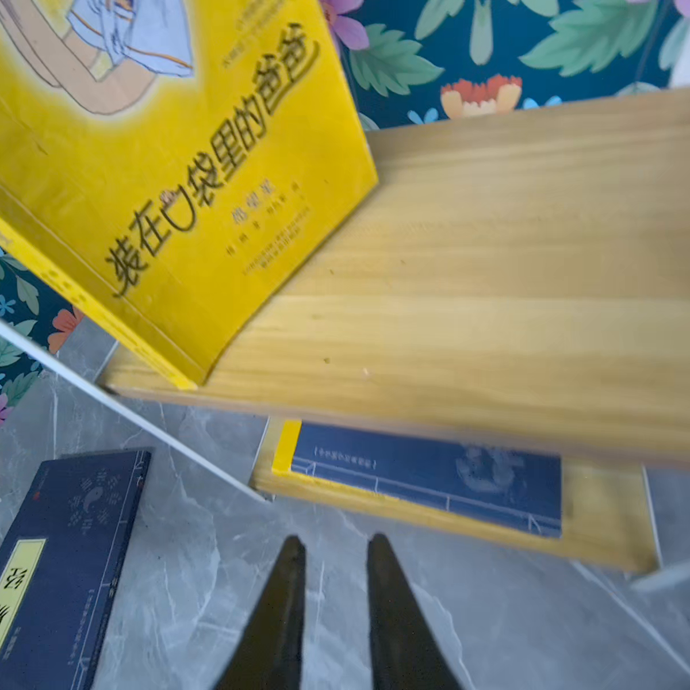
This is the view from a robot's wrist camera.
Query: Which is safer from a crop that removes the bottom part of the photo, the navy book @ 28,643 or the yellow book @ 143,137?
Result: The yellow book
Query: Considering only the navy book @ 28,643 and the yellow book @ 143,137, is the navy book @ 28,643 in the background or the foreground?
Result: The background
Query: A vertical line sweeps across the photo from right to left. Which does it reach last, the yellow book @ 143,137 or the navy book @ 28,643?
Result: The navy book
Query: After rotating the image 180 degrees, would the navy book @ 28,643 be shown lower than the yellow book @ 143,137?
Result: No
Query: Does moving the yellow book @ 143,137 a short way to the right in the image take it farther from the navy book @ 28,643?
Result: Yes
